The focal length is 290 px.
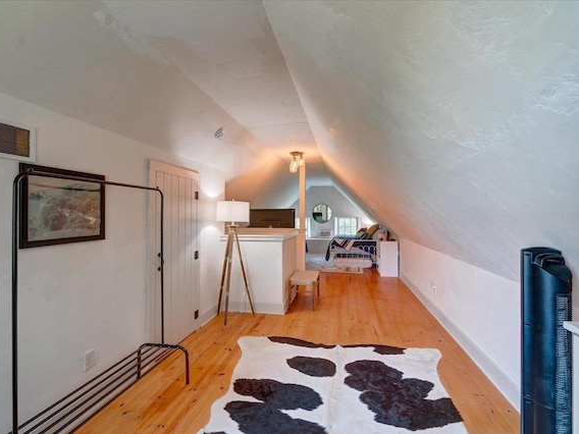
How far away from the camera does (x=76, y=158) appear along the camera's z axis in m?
2.00

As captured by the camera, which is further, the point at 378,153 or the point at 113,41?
the point at 378,153

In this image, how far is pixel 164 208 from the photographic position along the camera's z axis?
2930 millimetres

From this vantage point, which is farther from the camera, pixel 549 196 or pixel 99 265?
pixel 99 265

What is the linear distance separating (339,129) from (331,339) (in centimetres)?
223

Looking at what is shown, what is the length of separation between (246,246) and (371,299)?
7.36ft

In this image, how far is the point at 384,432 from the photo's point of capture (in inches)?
70.0

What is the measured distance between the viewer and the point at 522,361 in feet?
5.04

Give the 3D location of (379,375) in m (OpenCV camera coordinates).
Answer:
(0.77, 1.35, 2.42)

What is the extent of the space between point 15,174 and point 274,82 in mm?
2008

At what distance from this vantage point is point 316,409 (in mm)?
2013

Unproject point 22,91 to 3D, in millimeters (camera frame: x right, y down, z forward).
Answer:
(-1457, -690, 1618)

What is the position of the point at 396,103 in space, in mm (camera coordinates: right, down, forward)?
(516, -548, 1369)

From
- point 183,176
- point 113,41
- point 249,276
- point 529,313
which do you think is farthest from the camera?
point 249,276

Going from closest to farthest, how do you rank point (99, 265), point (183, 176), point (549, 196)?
point (549, 196) < point (99, 265) < point (183, 176)

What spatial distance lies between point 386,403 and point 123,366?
203 cm

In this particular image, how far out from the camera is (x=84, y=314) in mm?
2066

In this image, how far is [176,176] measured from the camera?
10.3 feet

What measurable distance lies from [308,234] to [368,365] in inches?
352

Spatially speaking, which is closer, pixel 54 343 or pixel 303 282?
pixel 54 343

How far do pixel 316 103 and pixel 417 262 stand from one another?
138 inches

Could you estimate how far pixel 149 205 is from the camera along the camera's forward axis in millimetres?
2712

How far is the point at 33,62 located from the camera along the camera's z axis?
156 cm
